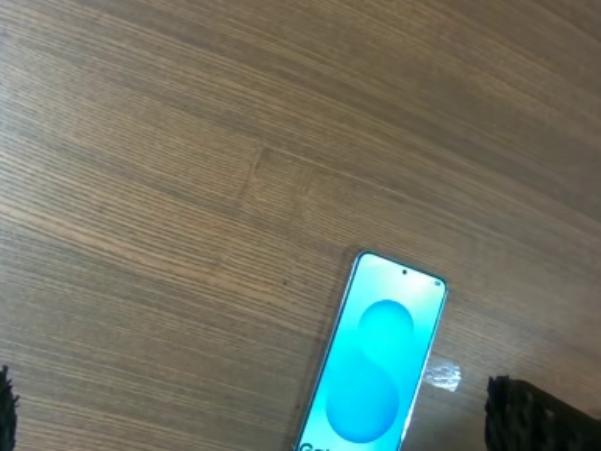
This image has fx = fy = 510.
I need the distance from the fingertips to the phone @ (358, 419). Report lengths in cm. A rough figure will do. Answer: Roughly 26 cm
